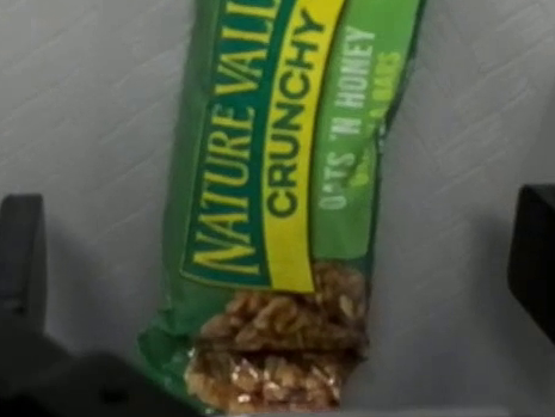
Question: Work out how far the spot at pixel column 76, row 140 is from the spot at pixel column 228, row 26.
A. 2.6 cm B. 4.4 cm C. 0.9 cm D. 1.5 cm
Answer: B

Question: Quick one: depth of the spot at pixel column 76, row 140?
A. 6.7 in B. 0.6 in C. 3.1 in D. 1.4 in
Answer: A

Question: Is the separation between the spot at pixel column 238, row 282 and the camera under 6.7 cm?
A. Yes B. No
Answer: B

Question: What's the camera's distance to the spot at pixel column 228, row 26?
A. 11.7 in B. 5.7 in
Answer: B

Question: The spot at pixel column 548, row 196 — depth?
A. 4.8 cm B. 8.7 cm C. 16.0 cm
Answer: C

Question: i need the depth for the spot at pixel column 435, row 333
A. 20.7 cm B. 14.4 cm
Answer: A

